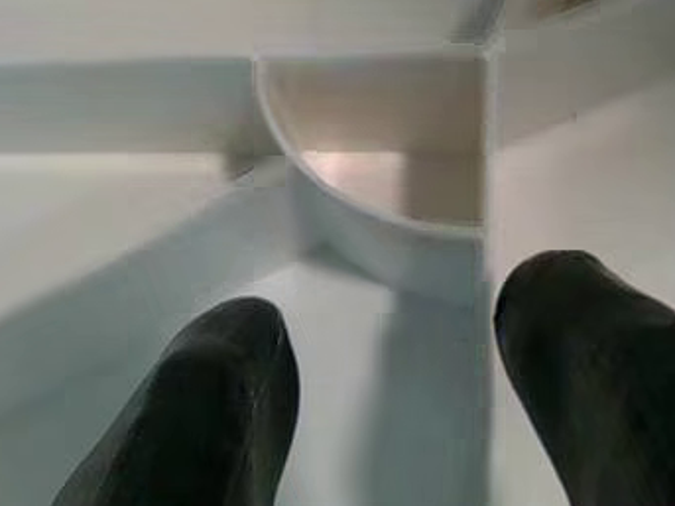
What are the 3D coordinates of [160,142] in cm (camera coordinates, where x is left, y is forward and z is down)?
(3.7, 16.5, -2.3)

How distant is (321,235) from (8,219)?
7.0cm

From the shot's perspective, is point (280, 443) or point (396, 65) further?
point (396, 65)

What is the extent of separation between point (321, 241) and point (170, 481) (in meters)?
0.09

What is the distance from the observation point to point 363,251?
14.1 cm

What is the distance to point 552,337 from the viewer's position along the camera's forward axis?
8.8cm

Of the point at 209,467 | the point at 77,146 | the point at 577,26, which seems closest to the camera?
the point at 209,467

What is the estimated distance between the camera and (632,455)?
0.07 meters

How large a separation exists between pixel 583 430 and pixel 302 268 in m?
0.08

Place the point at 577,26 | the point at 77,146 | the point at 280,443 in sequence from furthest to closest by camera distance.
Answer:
the point at 77,146
the point at 577,26
the point at 280,443

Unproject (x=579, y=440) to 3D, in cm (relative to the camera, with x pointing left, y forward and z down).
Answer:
(-2.3, 7.8, 1.8)

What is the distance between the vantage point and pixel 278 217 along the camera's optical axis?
14.2 cm

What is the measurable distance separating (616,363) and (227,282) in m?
0.09

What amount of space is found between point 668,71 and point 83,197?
0.390ft

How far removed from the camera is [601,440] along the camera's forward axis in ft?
0.24

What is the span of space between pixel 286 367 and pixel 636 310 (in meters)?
0.04

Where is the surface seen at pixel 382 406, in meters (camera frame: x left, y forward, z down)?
(-0.007, 0.133, 0.025)

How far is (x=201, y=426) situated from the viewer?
69 millimetres

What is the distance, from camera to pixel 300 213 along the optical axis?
143 mm

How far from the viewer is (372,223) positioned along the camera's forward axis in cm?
13.3

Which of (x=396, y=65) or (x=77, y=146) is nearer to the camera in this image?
(x=396, y=65)

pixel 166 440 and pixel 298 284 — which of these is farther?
pixel 298 284

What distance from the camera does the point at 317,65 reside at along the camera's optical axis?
137 millimetres
